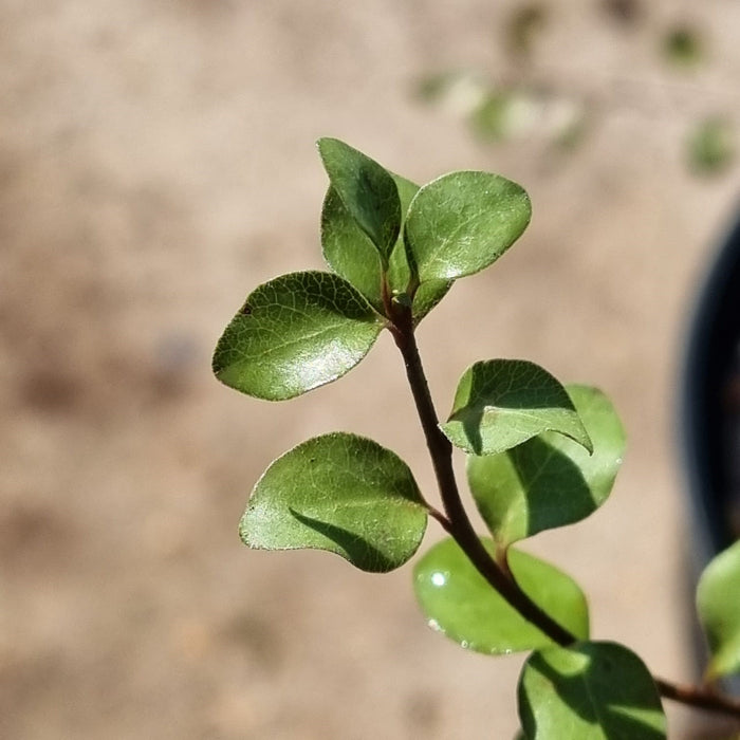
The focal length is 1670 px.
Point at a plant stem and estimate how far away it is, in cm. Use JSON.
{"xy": [451, 487], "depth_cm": 17.6}
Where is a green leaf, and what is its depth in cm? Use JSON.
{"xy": [338, 502], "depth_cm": 18.1}
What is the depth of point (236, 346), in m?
0.169
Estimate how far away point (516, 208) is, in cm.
17.4
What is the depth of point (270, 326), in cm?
17.0
